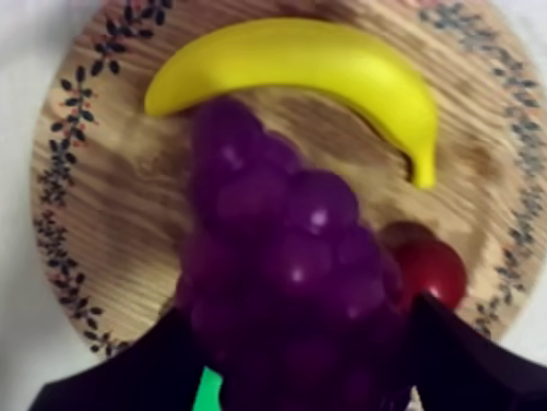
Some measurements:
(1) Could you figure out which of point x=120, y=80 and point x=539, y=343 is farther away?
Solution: point x=539, y=343
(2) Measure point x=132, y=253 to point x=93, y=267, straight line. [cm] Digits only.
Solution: 2.8
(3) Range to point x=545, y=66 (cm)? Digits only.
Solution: 21.3
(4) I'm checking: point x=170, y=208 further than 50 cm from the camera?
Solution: Nope
